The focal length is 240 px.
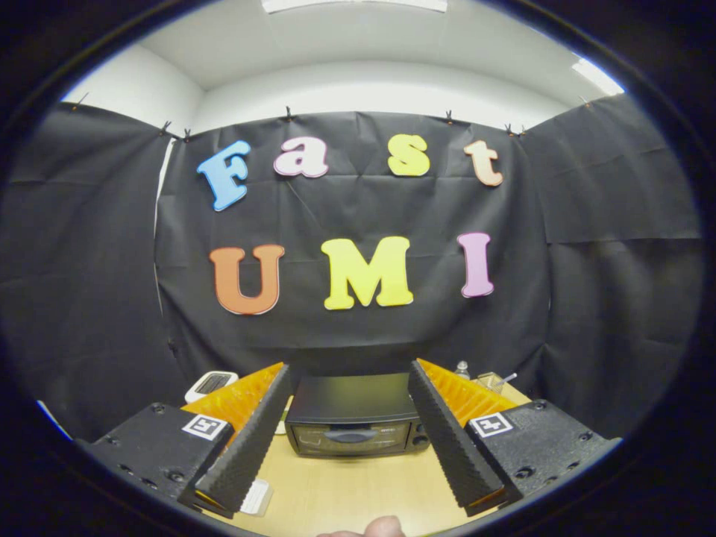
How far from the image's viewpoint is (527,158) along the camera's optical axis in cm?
104.4

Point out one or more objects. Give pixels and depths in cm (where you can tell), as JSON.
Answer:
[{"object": "clear flat packet", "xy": [257, 496]}, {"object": "toaster oven", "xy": [353, 424], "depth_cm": 40.2}, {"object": "small bottle", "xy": [462, 369], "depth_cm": 60.9}, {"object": "worktop", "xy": [344, 492]}, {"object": "clear container", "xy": [490, 382]}]

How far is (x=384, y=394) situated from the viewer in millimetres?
534

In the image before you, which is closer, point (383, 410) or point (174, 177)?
point (383, 410)

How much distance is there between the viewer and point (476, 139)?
106.8 cm

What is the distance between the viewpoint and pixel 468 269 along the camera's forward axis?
3.221 ft

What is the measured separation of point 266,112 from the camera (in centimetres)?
95.5

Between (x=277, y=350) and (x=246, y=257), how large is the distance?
458mm

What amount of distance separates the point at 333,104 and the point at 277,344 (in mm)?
1412

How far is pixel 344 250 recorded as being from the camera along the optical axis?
0.97 meters

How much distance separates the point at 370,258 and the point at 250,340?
2.085ft

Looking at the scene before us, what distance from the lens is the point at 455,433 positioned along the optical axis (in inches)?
2.55

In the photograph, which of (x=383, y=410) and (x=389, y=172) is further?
(x=389, y=172)

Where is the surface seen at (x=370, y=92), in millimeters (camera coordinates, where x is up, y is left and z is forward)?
(1193, -84, 1037)

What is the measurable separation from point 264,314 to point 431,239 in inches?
31.16

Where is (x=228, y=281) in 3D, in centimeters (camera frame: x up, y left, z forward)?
(-6.1, 53.9, 90.0)

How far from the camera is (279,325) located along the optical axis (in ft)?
2.98
